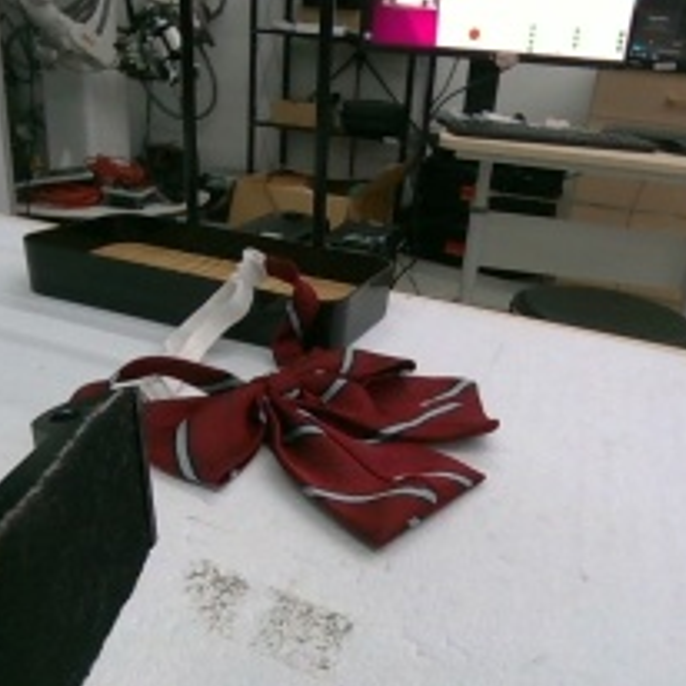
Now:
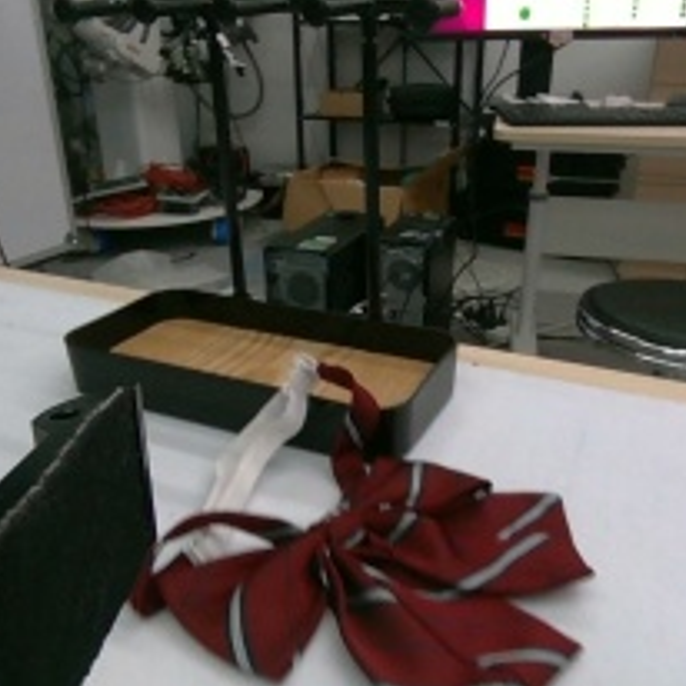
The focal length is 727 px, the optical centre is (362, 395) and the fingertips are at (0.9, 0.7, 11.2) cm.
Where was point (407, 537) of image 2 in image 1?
[338, 396]
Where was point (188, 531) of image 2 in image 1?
[138, 376]
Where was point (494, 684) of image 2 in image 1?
[407, 487]
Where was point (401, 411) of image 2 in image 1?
[338, 305]
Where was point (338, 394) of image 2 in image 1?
[281, 288]
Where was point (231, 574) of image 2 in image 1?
[177, 412]
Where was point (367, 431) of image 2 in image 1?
[307, 318]
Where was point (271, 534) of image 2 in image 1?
[215, 387]
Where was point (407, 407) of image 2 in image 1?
[345, 304]
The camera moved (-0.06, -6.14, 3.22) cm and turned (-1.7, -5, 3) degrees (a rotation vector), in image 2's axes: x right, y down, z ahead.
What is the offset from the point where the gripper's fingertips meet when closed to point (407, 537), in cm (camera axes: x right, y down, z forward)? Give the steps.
Match in image 1: (338, 396)
Lens distortion: small
With the camera's turn undone = (338, 396) rotated by (1.7, 5, -3) degrees = (401, 374)
Disparity in y = 374 - 537 = -163 px
Pixels from centre = 374 - 395 = -21 px
Depth = (focal length * move down - pixels from centre * move ahead) / disparity = (727 * (-6.14) - (-21) * 3.22) / (-163) = (-4463.78 - (-67.62)) / (-163) = -4396.16 / (-163) = 27.0 cm
Right of the camera = (x - centre x) * depth / focal length = (407 - 362) * 27.0 / 727 = 1.7 cm
Down from the camera = (y - centre y) * depth / focal length = (537 - 395) * 27.0 / 727 = 5.3 cm
Offset = (right, down, depth) - fingertips = (1.7, 5.3, 27.0) - (0.9, 0.7, 11.2) = (0.8, 4.6, 15.8) cm
Between the fingers? no
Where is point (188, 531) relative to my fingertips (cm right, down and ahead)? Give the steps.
Match in image 1: (138, 376)
Lens distortion: small
With the camera's turn undone = (138, 376) rotated by (1.7, 5, -3) degrees = (204, 365)
Disparity in y = 365 - 531 = -166 px
Pixels from centre = 365 - 395 = -30 px
Depth = (focal length * move down - pixels from centre * move ahead) / disparity = (727 * (-6.14) - (-30) * 3.22) / (-166) = (-4463.78 - (-96.6)) / (-166) = -4367.18 / (-166) = 26.3 cm
Right of the camera = (x - centre x) * depth / focal length = (188 - 362) * 26.3 / 727 = -6.3 cm
Down from the camera = (y - centre y) * depth / focal length = (531 - 395) * 26.3 / 727 = 4.9 cm
Offset = (right, down, depth) - fingertips = (-6.3, 4.9, 26.3) - (0.9, 0.7, 11.2) = (-7.2, 4.2, 15.1) cm
Between the fingers? no
